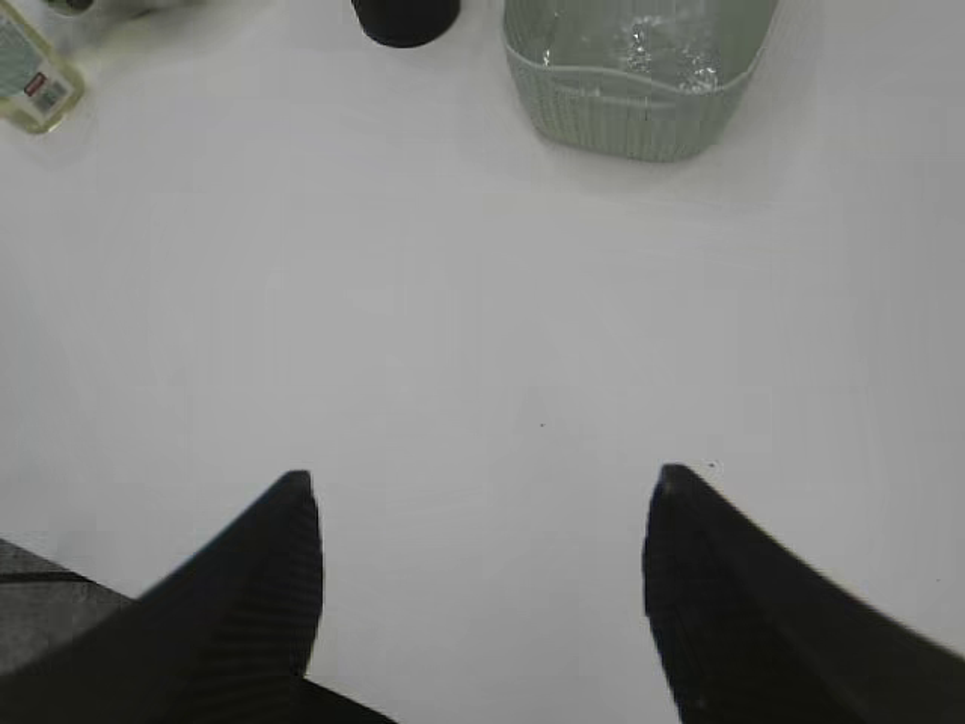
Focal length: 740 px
end effector to the basket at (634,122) axial = 349 millimetres
the basket L/R of the gripper = right
